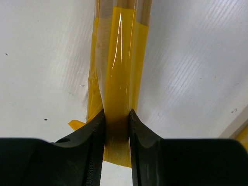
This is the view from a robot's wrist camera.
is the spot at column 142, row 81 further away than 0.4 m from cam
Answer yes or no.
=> no
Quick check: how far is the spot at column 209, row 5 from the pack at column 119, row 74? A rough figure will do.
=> 0.14 m
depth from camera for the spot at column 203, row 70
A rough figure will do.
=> 0.19 m
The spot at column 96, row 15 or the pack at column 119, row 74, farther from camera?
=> the spot at column 96, row 15
